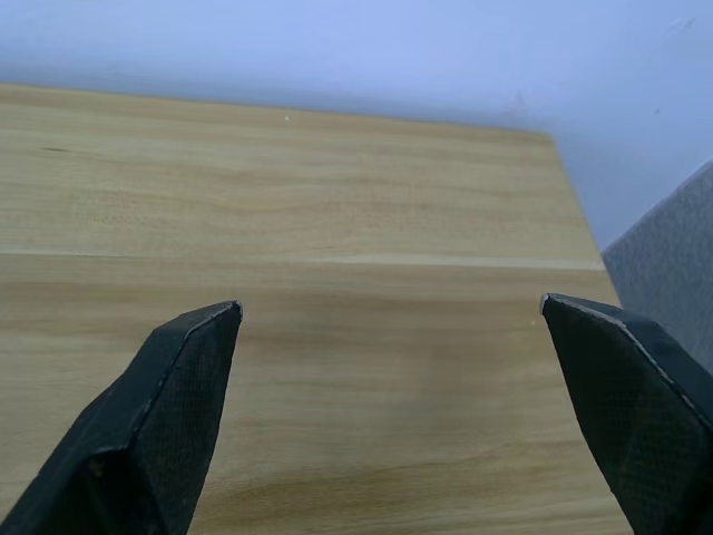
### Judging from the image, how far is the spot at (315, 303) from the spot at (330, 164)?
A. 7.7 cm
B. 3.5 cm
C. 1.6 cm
A. 7.7 cm

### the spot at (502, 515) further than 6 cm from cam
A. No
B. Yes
B. Yes

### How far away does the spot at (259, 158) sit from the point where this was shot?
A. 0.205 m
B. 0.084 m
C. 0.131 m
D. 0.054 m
A. 0.205 m

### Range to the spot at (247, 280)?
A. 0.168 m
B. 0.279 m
A. 0.168 m

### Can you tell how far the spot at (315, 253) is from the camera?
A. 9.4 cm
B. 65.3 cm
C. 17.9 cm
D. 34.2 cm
C. 17.9 cm

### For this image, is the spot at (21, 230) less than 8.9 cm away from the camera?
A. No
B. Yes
A. No

